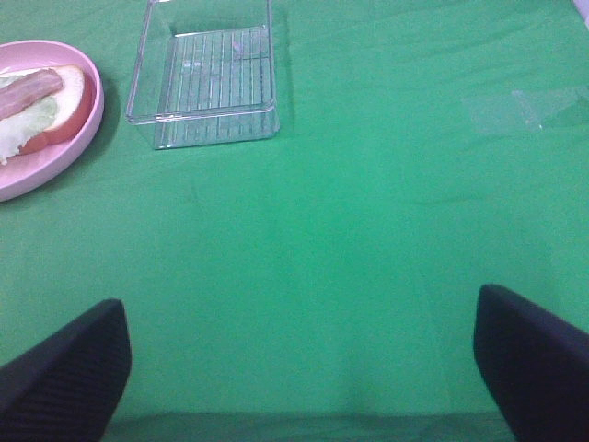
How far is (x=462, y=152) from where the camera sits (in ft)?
1.331

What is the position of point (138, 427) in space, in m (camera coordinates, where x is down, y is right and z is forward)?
(0.149, -0.104, 0.310)

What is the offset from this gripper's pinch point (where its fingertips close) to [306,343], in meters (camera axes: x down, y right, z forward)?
(0.068, 0.008, 0.208)

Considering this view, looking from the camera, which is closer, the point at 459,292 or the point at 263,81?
the point at 459,292

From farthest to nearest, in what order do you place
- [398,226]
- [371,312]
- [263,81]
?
[263,81]
[398,226]
[371,312]

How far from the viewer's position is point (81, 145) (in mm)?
426

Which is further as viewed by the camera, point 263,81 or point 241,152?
point 263,81

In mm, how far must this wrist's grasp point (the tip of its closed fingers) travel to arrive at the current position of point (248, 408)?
218

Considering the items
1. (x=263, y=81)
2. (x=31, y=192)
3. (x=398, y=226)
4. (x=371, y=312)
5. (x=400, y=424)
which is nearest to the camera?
(x=400, y=424)

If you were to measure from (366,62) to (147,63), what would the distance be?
0.733ft

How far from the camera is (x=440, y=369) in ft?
1.022

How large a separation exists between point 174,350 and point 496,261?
0.811ft

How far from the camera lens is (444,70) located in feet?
1.516

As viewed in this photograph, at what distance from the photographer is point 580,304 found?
12.85 inches

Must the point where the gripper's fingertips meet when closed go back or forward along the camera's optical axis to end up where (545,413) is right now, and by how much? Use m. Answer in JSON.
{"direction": "back", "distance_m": 0.028}

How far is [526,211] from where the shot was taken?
0.369 m

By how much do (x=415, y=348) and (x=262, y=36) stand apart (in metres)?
0.369

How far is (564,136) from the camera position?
405 mm

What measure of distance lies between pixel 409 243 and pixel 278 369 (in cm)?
13.8

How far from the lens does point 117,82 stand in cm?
49.5

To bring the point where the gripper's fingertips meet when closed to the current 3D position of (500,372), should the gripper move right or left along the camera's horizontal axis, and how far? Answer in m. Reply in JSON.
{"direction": "right", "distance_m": 0.048}

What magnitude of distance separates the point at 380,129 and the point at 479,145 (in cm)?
8.8

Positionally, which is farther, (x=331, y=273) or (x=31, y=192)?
(x=31, y=192)

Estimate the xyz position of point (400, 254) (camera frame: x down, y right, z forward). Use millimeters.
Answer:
(39, 83, 358)

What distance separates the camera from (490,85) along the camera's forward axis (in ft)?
1.460

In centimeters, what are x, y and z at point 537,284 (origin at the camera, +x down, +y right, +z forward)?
(5.8, 17.5, 33.6)

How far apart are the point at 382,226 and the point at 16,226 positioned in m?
0.314
